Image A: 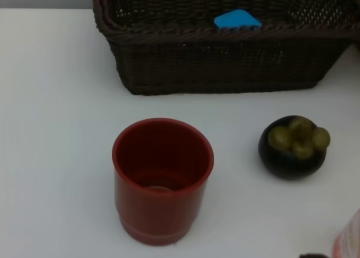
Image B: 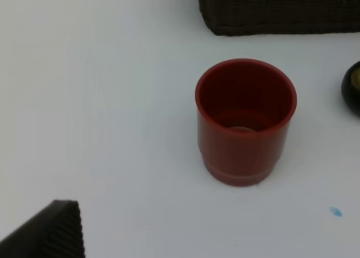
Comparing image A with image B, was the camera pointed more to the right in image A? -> Yes
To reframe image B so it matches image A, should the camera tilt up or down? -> Up
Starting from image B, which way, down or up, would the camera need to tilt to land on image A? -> Up
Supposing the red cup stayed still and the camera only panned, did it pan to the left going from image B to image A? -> No
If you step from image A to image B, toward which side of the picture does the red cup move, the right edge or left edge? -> Right edge
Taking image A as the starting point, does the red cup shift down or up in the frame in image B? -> Up
